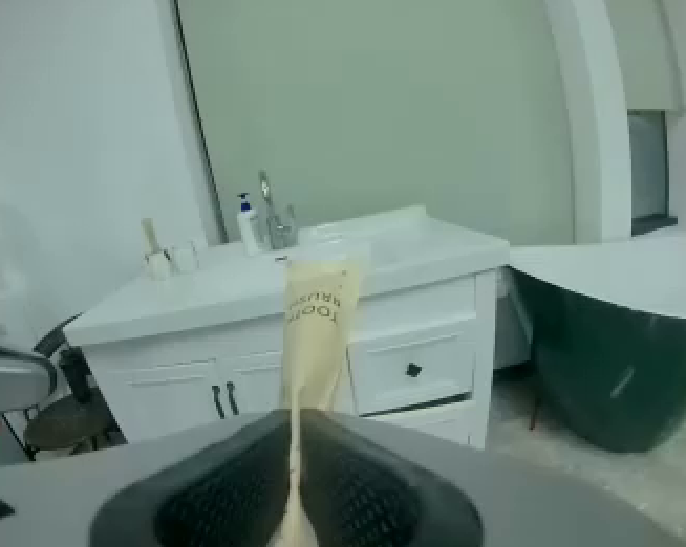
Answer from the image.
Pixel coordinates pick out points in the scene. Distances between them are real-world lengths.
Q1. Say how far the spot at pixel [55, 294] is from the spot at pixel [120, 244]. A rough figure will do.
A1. About 0.44 m.

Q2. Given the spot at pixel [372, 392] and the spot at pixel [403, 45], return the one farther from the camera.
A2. The spot at pixel [403, 45] is more distant.

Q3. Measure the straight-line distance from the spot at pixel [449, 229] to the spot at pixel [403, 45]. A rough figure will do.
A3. About 0.76 m.

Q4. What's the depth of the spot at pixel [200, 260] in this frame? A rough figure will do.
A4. The depth is 1.00 m.

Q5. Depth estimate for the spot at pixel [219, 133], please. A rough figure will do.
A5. It's 1.06 m away.

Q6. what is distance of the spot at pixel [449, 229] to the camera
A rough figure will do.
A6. Looks like 0.88 m.

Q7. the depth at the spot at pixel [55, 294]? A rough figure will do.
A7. Approximately 1.03 m.

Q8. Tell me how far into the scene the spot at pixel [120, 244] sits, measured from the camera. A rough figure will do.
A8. Somewhere near 0.99 m.

